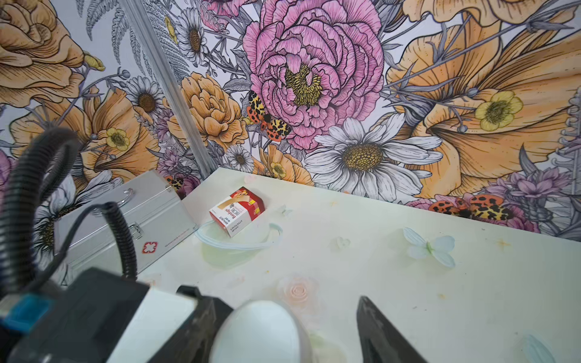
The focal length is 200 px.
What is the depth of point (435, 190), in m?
0.508
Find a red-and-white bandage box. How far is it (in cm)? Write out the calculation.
Location: (239, 209)
Endpoints: (219, 224), (256, 195)
Span in the image = sqrt((256 - 219)**2 + (224 - 195)**2) = 47 px
Actual span ~ 13.0 cm
Depth = focal length * actual span / span in the image = 200 * 13.0 / 47 = 55.3 cm
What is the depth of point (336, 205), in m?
0.603
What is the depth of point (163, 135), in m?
0.709
